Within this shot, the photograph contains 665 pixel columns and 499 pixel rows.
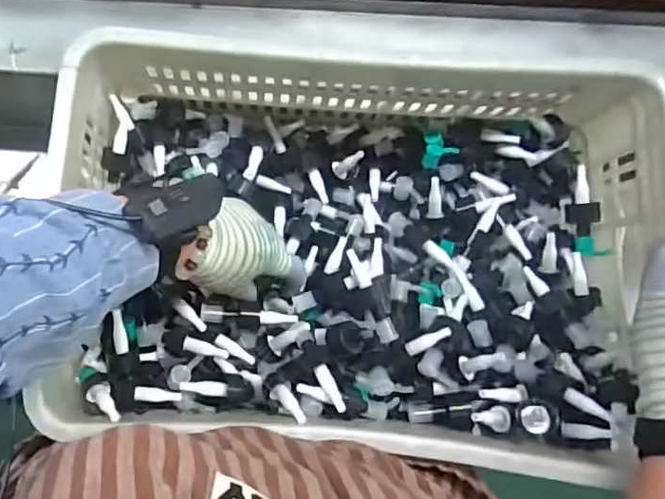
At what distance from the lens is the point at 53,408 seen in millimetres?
453

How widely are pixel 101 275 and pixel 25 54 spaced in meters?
0.37

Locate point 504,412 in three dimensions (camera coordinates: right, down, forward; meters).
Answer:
(0.147, 0.142, 0.550)

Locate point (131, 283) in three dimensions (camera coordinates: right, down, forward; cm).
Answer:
(-13.6, 2.3, 37.8)

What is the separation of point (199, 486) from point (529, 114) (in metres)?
0.51

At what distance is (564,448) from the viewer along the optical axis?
0.55m

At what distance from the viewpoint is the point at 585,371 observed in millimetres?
596

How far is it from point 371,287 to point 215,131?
0.787 feet

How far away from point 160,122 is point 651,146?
1.492 feet

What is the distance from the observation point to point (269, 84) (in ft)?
1.83

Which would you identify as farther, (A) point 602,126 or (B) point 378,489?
(A) point 602,126

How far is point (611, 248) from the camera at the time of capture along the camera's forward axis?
61.8 cm

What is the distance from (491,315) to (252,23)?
391 millimetres

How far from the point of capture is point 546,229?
2.183 ft

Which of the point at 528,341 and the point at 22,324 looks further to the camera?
the point at 528,341

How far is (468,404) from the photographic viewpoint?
1.876 ft

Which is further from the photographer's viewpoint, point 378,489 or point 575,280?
point 575,280

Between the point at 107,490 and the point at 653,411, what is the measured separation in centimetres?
39.2

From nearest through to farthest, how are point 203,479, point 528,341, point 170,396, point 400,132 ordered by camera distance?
point 203,479, point 170,396, point 528,341, point 400,132

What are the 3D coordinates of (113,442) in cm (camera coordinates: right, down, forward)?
(-10.4, 9.2, 26.7)

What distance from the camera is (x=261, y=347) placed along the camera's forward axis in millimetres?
551

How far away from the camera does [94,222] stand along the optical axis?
348 mm

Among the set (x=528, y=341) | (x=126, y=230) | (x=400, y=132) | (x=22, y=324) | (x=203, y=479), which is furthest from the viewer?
(x=400, y=132)
